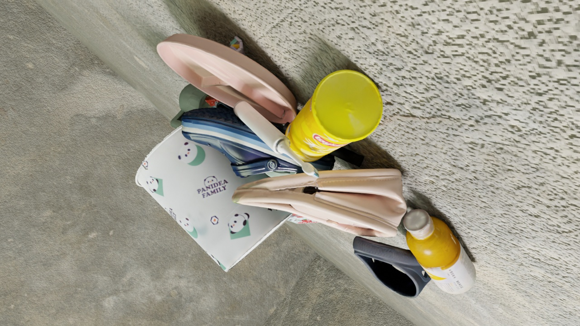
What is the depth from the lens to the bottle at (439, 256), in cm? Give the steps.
Opposite edges: (410, 210), (465, 292)
Real span across the view ≈ 14.9 cm
Span in pixels = √((465 − 410)² + (292 − 210)²) = 99 px
Focal length ≈ 420 px
Depth = focal length × real span ÷ span in pixels = 420 × 14.9 ÷ 99 = 63.2 cm
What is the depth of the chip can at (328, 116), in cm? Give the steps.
Opposite edges: (285, 133), (379, 91)
Real span across the view ≈ 12.5 cm
Span in pixels = √((379 − 285)² + (133 − 91)²) = 103 px
Depth = focal length × real span ÷ span in pixels = 420 × 12.5 ÷ 103 = 51.0 cm
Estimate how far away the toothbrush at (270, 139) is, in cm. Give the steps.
Opposite edges: (237, 103), (316, 177)
Real span across the view ≈ 14.7 cm
Span in pixels = √((316 − 237)² + (177 − 103)²) = 108 px
Depth = focal length × real span ÷ span in pixels = 420 × 14.7 ÷ 108 = 57.2 cm
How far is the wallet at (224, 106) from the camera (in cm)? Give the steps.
Opposite edges: (215, 105), (286, 127)
Real span across the view ≈ 14.3 cm
Span in pixels = √((286 − 215)² + (127 − 105)²) = 74 px
Depth = focal length × real span ÷ span in pixels = 420 × 14.3 ÷ 74 = 81.2 cm
